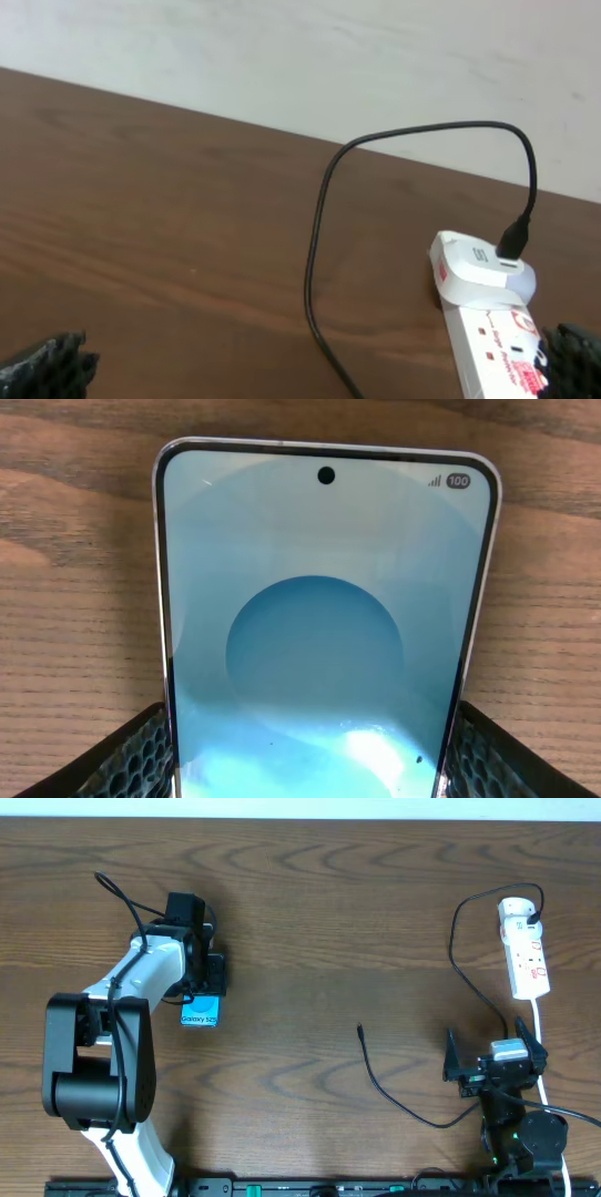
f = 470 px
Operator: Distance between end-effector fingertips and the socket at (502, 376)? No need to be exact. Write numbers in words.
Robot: ten inches
